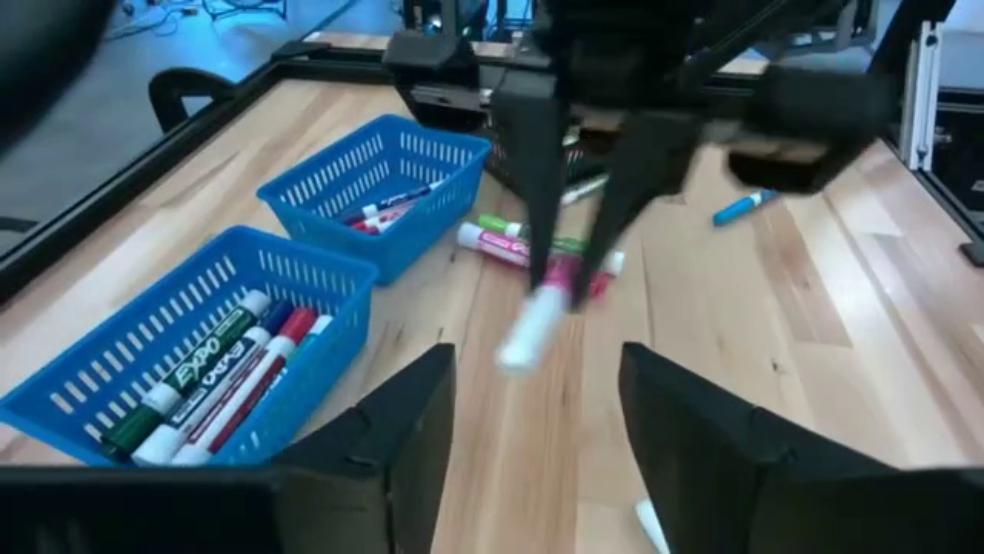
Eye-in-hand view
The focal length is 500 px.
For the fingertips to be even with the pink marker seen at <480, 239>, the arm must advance 27.4 cm.
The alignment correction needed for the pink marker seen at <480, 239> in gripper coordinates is 2.2 cm to the left and 4.5 cm down.
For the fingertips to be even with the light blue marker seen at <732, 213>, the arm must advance 32.3 cm.
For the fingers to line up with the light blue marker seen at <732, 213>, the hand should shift 19.1 cm to the right.
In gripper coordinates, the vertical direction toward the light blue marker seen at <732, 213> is down.
